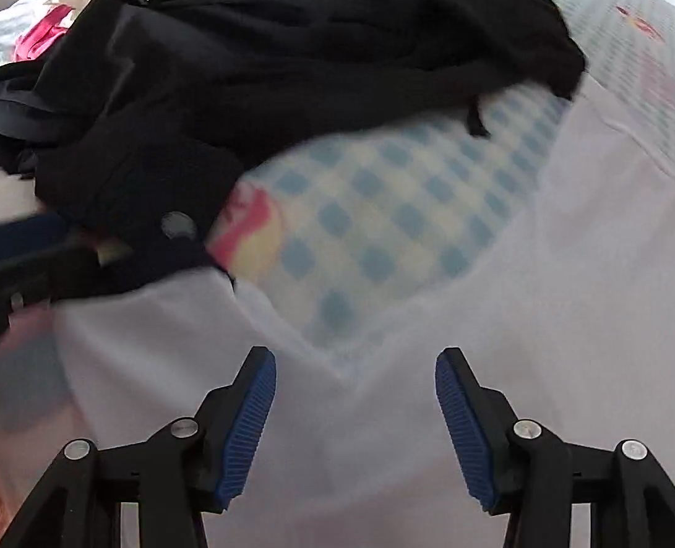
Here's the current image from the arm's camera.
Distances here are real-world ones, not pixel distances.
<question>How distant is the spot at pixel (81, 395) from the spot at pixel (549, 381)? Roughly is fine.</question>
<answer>20 cm</answer>
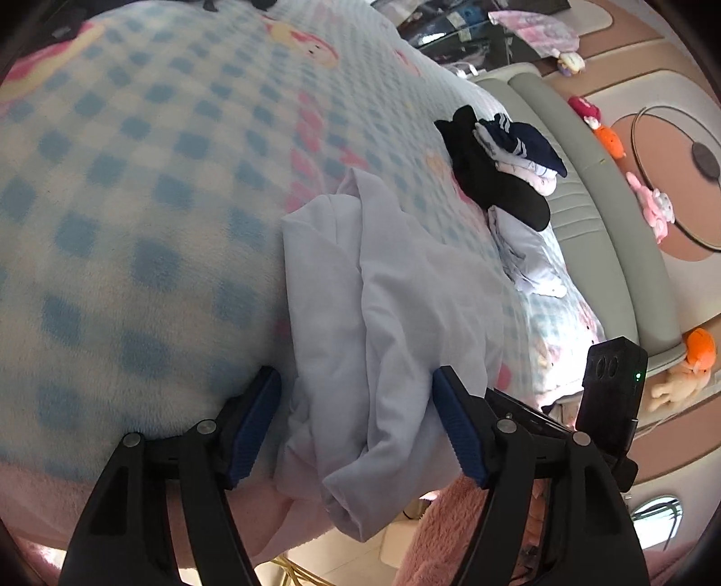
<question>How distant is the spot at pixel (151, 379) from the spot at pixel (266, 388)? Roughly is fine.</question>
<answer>4 cm</answer>
